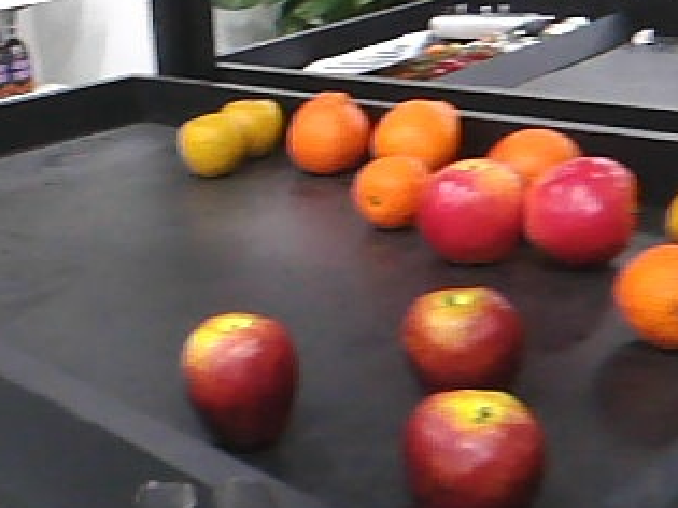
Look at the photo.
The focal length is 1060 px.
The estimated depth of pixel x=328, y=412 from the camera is 0.73 m.
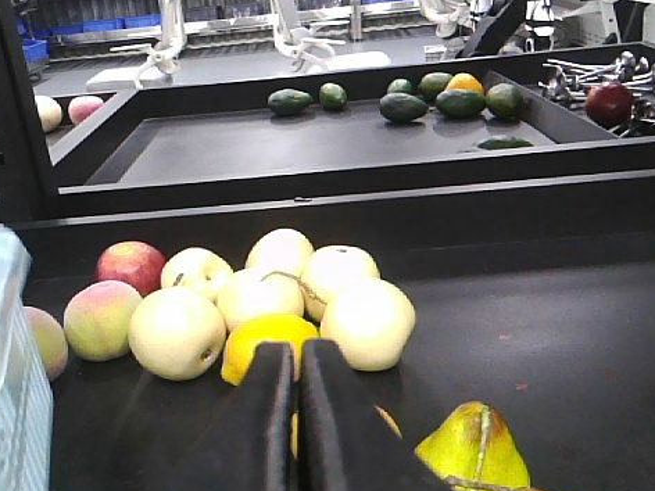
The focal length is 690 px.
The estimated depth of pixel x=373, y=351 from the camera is 0.59 m.
